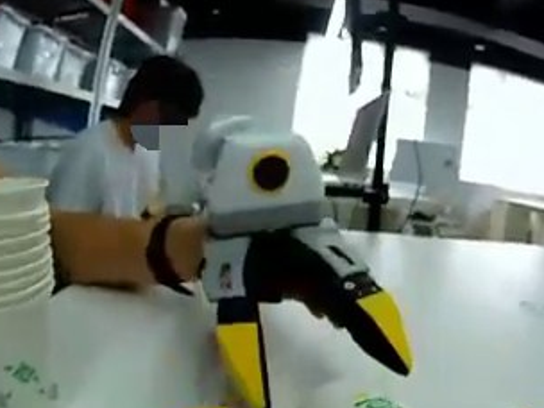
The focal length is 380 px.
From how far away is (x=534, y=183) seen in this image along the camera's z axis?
462.3cm

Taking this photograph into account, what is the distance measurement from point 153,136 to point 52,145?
1186mm

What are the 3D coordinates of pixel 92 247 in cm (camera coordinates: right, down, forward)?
(-20.6, 4.2, 39.4)

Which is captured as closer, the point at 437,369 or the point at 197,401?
the point at 197,401

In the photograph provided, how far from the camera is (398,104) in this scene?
4.737m

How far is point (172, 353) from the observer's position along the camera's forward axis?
27.9cm

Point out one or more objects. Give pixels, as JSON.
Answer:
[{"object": "green logo", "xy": [376, 405]}]

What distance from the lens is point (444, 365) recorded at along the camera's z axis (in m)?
0.266

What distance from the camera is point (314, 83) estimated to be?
16.382 feet

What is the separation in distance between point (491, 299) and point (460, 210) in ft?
16.040

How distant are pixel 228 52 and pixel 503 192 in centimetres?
440.8

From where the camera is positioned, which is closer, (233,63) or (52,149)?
(52,149)

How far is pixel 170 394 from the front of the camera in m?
0.223

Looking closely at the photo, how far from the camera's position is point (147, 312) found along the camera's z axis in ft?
1.158

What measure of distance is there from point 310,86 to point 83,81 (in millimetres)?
3442

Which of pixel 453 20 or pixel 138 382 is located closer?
pixel 138 382

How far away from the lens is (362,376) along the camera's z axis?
0.845 feet

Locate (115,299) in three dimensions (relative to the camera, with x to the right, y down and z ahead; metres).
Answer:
(-0.173, 0.095, 0.377)
